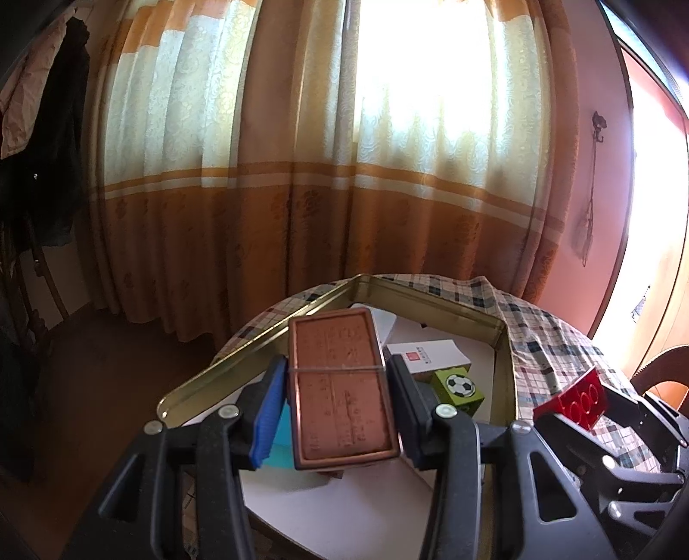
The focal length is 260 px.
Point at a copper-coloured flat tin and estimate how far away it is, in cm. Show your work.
Pixel: (340, 388)
Opposite edges: (288, 397), (386, 380)
Span in the image = √((386 - 288)² + (397 - 380)²) = 99 px
True span ≈ 4.1 cm
Distance from the camera = focal length × true span / span in the image = 260 × 4.1 / 99 = 10.8 cm
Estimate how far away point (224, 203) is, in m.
0.732
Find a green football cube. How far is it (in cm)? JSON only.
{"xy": [459, 386], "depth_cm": 18.3}
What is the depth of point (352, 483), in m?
0.136
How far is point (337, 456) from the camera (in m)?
0.084
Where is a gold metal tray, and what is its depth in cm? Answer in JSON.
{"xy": [259, 349], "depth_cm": 19.9}
